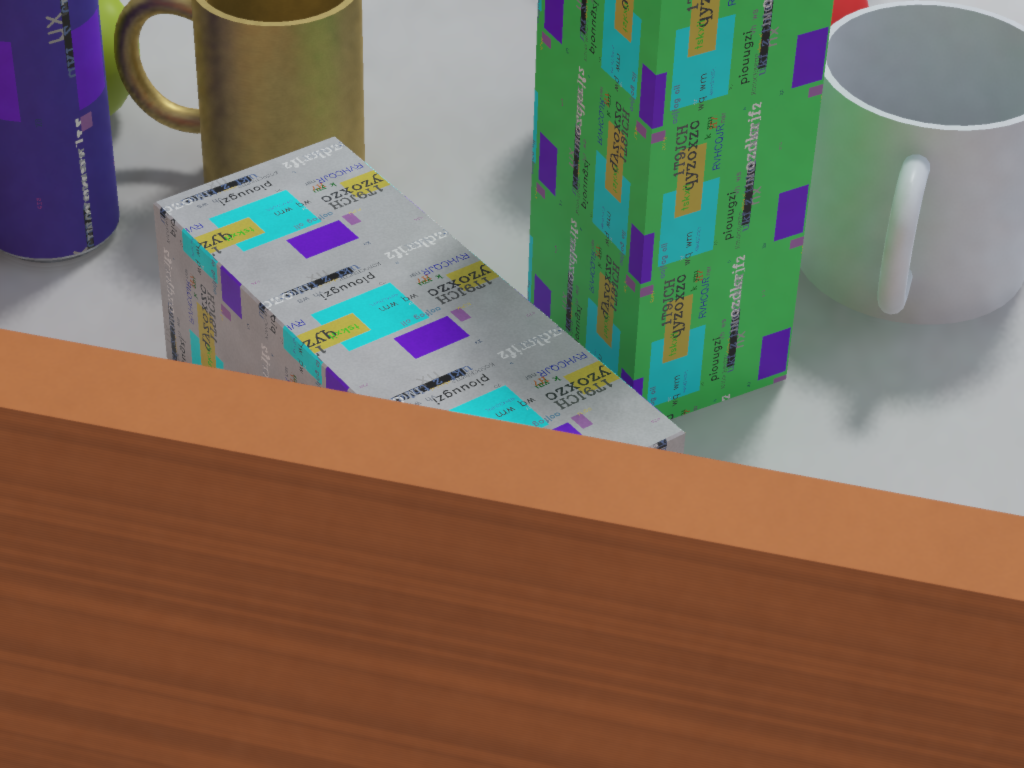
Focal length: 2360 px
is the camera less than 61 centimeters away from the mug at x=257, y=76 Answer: no
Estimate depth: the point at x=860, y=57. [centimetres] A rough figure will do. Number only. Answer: 91
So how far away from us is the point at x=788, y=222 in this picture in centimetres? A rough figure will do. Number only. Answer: 82
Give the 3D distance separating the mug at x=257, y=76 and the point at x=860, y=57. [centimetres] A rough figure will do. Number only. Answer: 23
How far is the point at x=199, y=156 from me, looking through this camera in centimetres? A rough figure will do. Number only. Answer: 97
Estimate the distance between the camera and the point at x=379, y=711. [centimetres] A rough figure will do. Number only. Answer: 42
